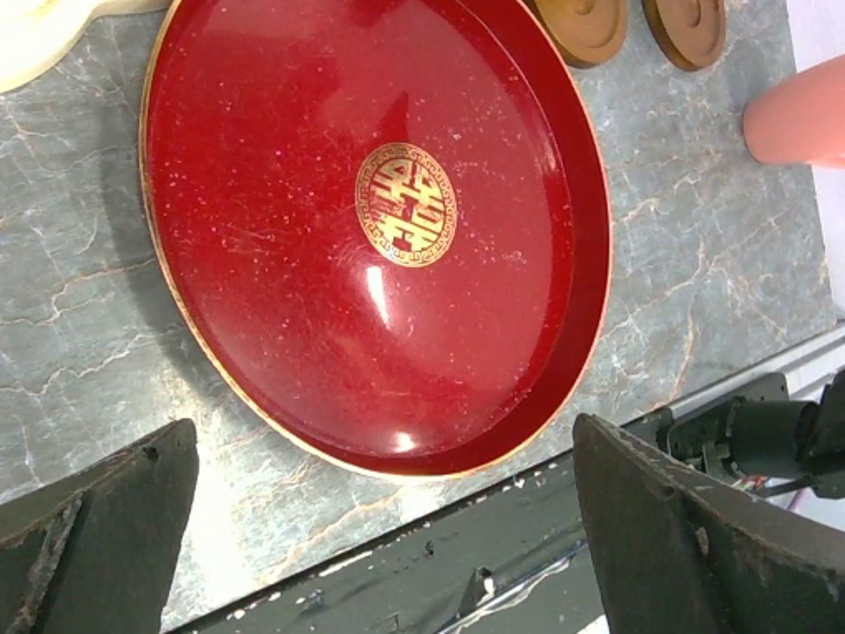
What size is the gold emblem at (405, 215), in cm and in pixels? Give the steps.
Physical size ≈ 6.9 cm
Edge pixels: (405, 143), (405, 264)
Size in the image = 264 − 143 = 121 px
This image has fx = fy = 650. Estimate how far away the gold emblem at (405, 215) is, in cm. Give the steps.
Depth = focal length × physical size / size in the image = 650 × 6.9 / 121 = 37.1 cm
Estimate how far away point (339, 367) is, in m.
0.335
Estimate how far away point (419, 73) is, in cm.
37.6
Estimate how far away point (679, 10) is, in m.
0.536
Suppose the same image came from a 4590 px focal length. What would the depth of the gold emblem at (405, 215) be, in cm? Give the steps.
Depth = focal length × physical size / size in the image = 4590 × 6.9 / 121 = 261.7 cm
